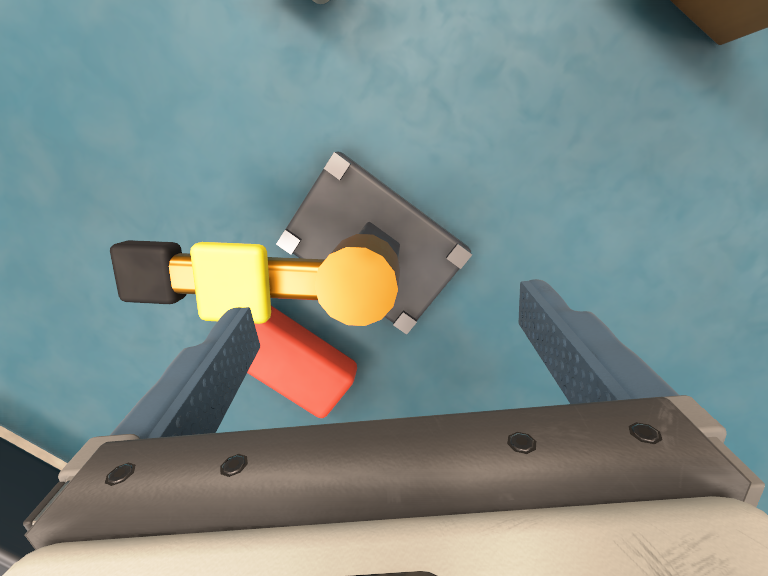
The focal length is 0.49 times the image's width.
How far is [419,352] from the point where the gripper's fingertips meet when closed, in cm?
24.3

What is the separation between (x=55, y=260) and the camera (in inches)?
15.49

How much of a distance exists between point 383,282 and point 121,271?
6.65 inches

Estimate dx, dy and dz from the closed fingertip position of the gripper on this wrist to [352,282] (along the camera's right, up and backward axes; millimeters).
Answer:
(-20, 15, -76)

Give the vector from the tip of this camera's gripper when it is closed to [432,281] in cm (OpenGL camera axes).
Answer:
(4.4, 1.7, -19.3)

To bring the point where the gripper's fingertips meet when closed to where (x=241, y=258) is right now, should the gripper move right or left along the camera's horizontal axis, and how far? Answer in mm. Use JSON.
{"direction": "left", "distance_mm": 85}

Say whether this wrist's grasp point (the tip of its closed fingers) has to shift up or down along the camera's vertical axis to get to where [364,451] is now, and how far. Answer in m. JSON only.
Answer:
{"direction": "down", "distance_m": 0.018}

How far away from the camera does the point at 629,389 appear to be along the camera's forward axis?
9.3cm

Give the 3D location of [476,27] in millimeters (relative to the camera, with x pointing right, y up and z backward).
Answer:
(73, 205, -307)

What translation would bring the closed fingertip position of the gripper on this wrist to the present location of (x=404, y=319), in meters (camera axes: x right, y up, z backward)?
(0.018, -0.018, -0.200)

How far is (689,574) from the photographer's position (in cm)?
4.6

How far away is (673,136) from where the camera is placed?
32.1cm

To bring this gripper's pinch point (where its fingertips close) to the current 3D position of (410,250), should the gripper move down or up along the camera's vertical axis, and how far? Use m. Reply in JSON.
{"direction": "up", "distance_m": 0.045}

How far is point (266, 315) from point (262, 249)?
0.136ft

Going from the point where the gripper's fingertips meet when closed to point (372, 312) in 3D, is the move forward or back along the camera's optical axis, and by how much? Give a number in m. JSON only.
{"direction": "forward", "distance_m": 0.081}

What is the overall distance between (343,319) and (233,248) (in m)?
0.079

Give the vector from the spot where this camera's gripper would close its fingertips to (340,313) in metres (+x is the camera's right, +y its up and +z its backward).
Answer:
(-0.028, -0.005, -0.083)

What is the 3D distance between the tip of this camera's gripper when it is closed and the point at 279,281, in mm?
108

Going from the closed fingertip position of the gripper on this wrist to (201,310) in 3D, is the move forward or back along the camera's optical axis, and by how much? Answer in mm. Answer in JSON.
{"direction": "forward", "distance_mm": 78}

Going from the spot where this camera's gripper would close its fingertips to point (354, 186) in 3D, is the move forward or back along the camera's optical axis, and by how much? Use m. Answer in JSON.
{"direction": "forward", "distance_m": 0.172}
